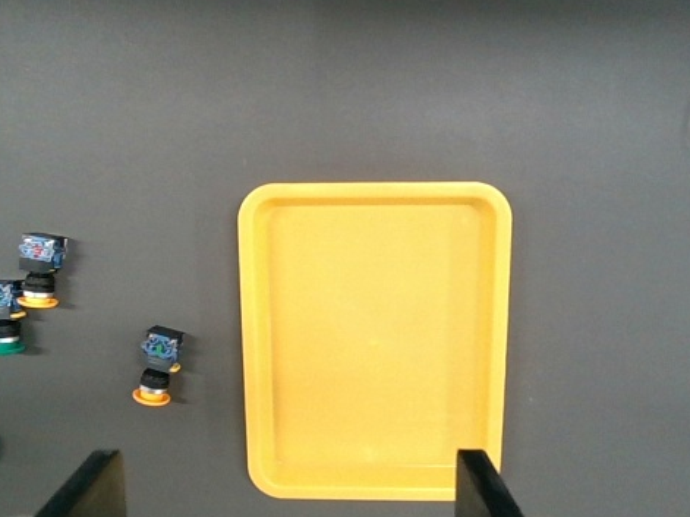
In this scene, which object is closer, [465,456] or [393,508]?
[465,456]

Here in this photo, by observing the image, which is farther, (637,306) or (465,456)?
(637,306)

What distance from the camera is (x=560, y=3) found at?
1.818 ft

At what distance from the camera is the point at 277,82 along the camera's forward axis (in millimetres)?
567

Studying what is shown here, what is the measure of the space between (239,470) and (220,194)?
12.20 inches

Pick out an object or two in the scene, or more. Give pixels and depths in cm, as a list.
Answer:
- yellow tray (371, 343): 60.2 cm
- yellow buttons (38, 271): 57.2 cm

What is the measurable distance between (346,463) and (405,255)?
24.0cm

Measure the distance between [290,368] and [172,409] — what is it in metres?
0.144

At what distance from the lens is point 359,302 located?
0.596 metres

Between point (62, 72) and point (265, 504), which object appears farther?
point (265, 504)

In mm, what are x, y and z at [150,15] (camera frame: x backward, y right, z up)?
(-559, -195, 243)

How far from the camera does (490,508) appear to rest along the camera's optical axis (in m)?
0.119

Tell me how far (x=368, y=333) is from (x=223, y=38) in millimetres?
334

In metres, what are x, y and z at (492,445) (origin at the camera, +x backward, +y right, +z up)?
(-0.591, 0.153, -0.195)

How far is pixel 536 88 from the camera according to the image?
22.27 inches

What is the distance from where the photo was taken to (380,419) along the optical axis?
2.014ft

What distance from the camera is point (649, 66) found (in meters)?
0.562

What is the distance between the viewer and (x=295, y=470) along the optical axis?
617mm
